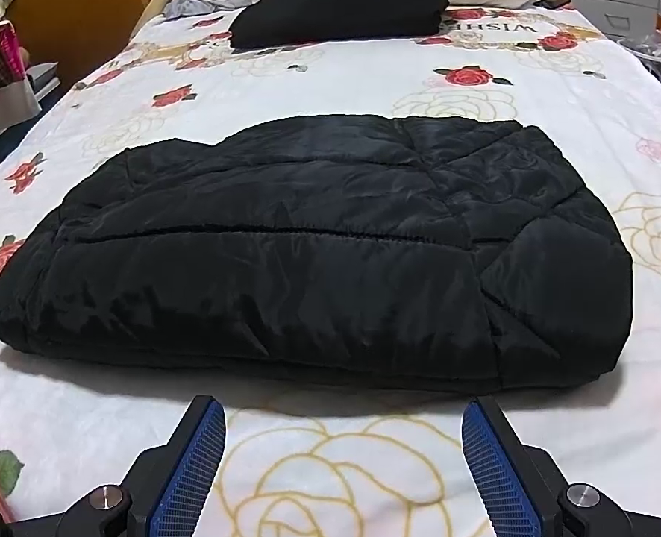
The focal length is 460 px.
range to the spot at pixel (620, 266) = 9.3 in
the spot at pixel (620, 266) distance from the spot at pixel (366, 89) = 24.1 in
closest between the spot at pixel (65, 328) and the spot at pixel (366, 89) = The spot at pixel (65, 328)
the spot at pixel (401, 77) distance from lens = 30.7 in
